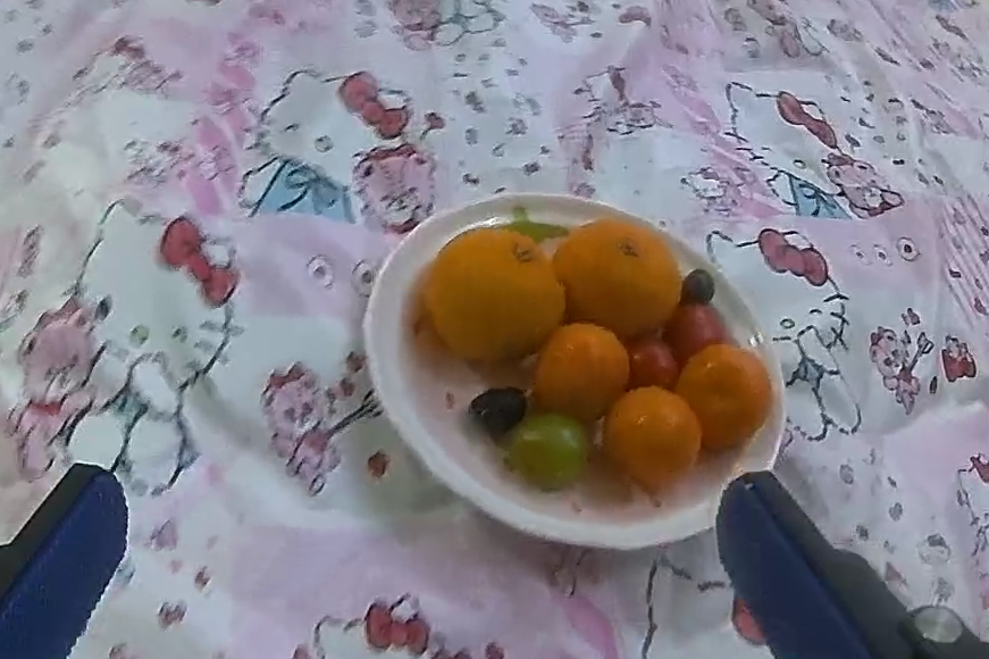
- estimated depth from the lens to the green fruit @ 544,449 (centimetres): 27
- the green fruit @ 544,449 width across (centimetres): 3
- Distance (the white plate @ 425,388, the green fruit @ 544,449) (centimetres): 6
